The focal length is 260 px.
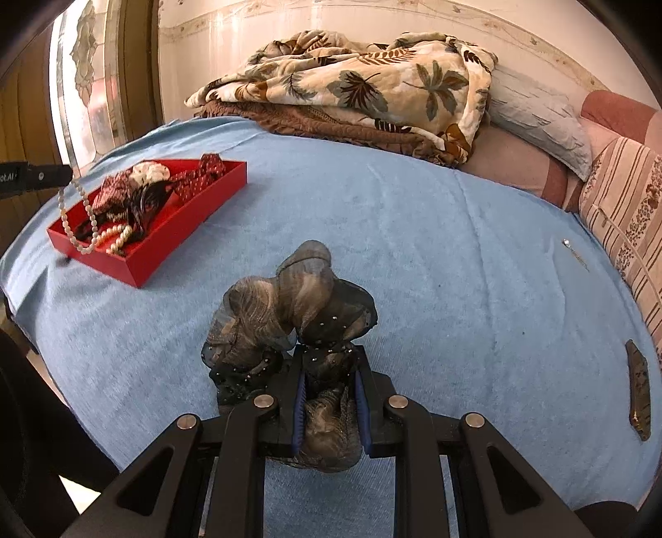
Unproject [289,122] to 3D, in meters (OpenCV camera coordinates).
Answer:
(-0.100, -0.431, 0.565)

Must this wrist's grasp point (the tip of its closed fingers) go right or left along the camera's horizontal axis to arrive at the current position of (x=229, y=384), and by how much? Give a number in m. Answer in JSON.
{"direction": "left", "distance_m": 0.050}

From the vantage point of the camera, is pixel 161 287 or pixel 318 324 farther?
pixel 161 287

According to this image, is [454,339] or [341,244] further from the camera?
[341,244]

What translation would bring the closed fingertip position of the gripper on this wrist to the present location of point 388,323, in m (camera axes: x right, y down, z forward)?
(0.046, -0.008, 0.062)

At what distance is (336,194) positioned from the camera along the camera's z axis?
337 millimetres

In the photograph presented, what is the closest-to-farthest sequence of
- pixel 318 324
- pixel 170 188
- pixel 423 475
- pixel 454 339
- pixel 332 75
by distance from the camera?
pixel 423 475
pixel 318 324
pixel 454 339
pixel 170 188
pixel 332 75

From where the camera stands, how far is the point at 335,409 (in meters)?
0.097

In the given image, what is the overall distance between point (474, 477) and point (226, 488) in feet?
0.205

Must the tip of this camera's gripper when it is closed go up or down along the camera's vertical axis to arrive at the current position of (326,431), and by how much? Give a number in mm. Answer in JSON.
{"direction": "down", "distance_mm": 20}

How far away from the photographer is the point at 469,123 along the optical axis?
16.49 inches

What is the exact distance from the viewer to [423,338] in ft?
0.599

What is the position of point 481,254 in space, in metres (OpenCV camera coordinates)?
(0.191, -0.039, 0.271)

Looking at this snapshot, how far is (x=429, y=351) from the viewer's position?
0.174 m

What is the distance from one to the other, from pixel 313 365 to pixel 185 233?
0.221m

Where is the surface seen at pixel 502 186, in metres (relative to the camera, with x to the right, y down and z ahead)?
(0.430, -0.245, 0.480)

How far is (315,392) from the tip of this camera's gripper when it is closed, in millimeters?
27

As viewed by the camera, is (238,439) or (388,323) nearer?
(238,439)

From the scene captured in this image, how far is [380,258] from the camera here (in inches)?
9.74

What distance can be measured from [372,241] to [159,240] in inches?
8.61

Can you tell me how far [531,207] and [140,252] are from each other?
0.695m

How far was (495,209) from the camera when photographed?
0.371 metres

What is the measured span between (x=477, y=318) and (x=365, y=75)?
1.830 ft

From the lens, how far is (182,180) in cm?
29.1

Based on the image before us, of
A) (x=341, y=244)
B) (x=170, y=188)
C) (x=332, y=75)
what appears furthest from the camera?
(x=332, y=75)

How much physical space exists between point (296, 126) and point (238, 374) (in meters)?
0.642

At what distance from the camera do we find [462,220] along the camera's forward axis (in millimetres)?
324
